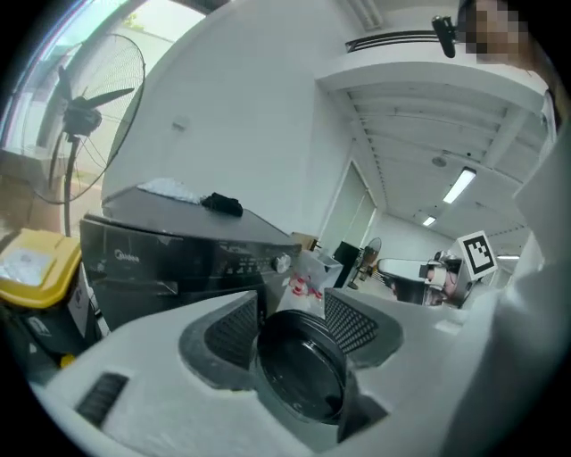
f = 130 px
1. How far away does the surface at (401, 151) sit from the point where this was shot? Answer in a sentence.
The surface at (401, 151) sits about 1.69 m away.
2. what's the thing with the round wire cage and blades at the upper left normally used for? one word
cooling
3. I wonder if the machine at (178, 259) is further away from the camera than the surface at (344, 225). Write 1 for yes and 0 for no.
0
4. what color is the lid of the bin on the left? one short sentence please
the bin's lid is yellow.
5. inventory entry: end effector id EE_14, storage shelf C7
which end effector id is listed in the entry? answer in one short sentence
the end effector id listed is EE_14.
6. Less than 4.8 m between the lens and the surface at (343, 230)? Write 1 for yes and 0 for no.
1
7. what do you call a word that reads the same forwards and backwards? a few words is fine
it's called a palindrome
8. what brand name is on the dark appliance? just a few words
it says midea
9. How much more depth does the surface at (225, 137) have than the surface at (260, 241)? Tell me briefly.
About 0.46 m.
